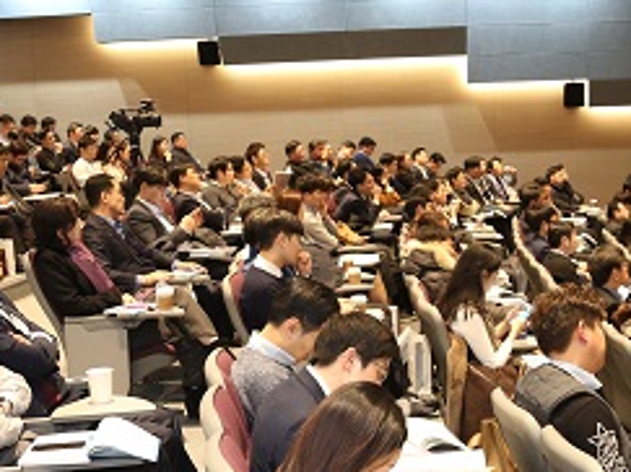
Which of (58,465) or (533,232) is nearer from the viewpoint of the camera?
(58,465)

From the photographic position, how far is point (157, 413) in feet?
13.0

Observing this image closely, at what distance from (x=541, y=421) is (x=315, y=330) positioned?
0.79m

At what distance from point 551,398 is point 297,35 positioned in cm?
1524

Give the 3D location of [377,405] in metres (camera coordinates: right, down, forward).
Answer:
(0.13, 0.35, 2.67)

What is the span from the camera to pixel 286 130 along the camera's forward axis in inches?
770

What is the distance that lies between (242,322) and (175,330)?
1049mm

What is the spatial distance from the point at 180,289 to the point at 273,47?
12.5 m

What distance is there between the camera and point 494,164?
16735mm

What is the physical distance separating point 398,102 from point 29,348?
14888 mm

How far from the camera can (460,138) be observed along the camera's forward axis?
19400mm

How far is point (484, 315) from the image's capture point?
5763mm

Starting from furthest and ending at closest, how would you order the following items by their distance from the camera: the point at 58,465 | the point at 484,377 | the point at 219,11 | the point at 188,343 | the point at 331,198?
1. the point at 219,11
2. the point at 331,198
3. the point at 188,343
4. the point at 484,377
5. the point at 58,465

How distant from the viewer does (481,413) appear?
5.06 meters

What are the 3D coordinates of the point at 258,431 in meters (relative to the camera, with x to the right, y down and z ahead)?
(-0.16, 0.56, 3.73)

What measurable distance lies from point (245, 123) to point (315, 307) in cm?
1558

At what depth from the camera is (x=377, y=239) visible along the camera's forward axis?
10.6m

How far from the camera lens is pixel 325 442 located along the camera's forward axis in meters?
2.64

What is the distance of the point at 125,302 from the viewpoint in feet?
23.3

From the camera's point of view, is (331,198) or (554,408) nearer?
(554,408)

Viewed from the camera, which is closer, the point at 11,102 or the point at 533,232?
the point at 533,232

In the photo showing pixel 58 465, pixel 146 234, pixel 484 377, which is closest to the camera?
pixel 58 465

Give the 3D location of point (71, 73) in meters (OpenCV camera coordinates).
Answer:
(-3.60, -2.41, 19.69)
